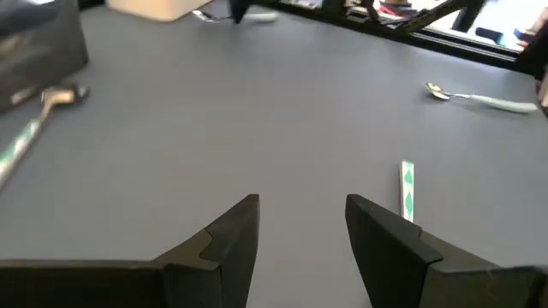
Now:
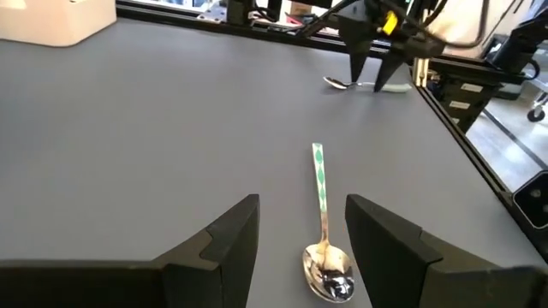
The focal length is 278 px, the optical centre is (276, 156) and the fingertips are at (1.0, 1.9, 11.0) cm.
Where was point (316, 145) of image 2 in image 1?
[407, 163]
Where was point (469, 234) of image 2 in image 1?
out of view
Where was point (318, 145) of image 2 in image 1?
[409, 164]
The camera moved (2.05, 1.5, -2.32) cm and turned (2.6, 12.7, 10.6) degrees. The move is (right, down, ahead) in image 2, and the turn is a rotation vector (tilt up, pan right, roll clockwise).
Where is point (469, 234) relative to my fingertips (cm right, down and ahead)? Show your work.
In image 1: out of view, so can't triangulate
Depth ~ 25.0 cm
Right of the camera ~ 17.6 cm
Down from the camera ~ 7.1 cm
From the fingertips = (right, down, depth) - fingertips = (17.6, 7.1, 25.0) - (1.0, 1.9, 11.0) = (16.6, 5.2, 14.0) cm
If I closed now, would that point be between the fingertips? no
